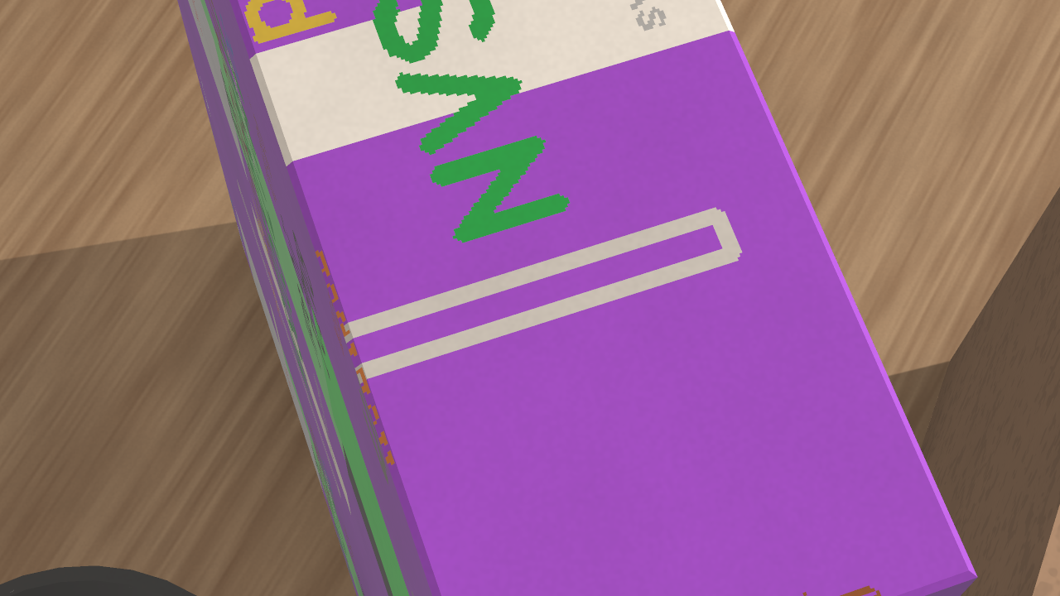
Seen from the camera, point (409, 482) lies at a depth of twenty centimetres.
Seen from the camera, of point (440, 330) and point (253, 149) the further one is point (253, 149).
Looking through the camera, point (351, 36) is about twenty-two centimetres away.
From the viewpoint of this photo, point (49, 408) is fifty-two centimetres away.
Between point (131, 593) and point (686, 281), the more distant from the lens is point (131, 593).
